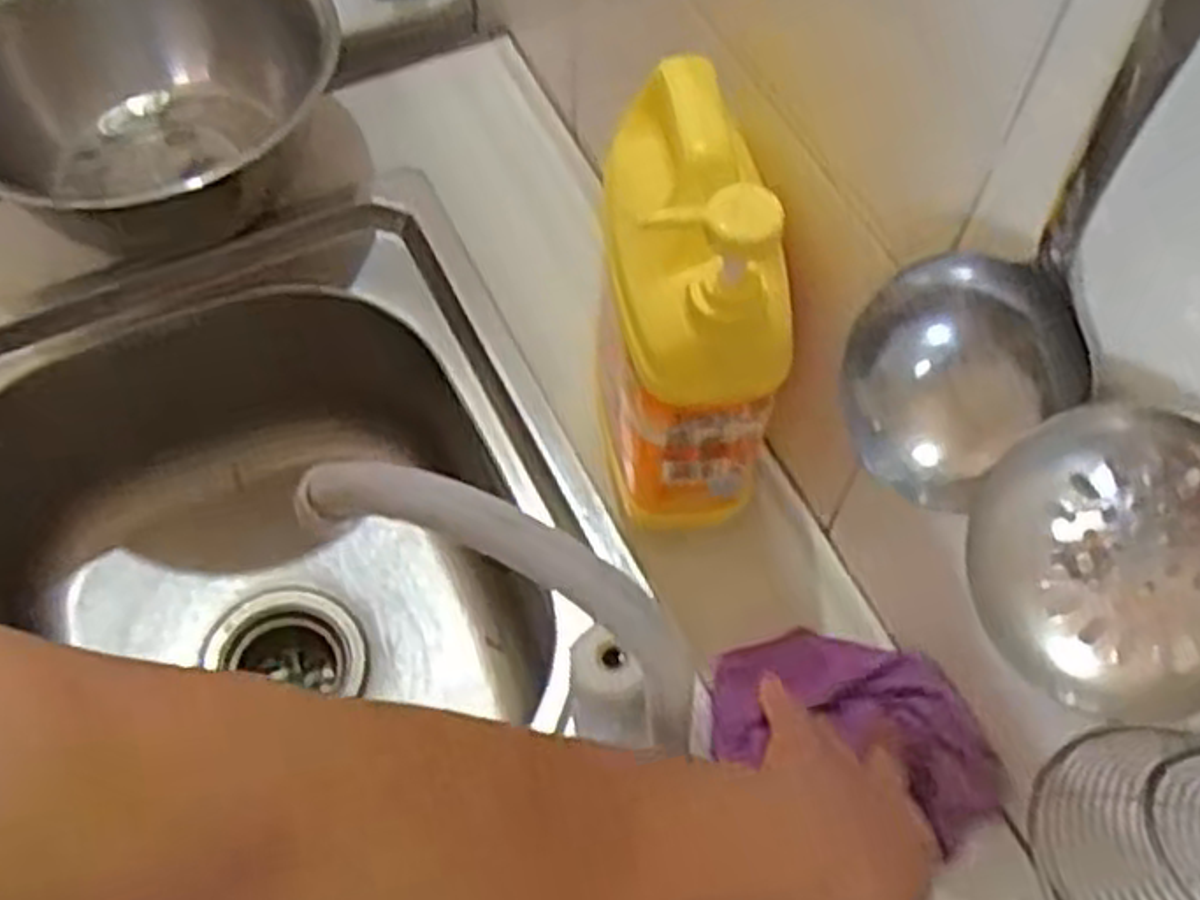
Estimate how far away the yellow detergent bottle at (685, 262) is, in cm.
55.4
